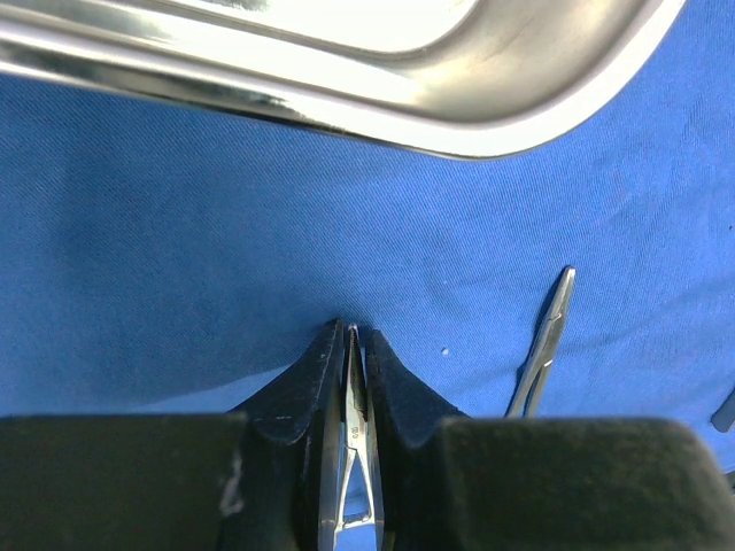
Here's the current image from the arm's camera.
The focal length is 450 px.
Compare the tray seen at (459, 115) with point (480, 28): which one is closer to the camera? tray seen at (459, 115)
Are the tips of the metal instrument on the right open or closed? Its tips are closed together.
Is point (631, 152) or is point (371, 61) the farther one from the camera? point (631, 152)
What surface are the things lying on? A blue cloth.
Report the depth value at point (37, 100). (in centimeters) 8.6
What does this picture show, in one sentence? A dark gripper is positioned around a scissor-like metal instrument on blue fabric, with another metal instrument to the right and part of a shiny metal tray at the top.
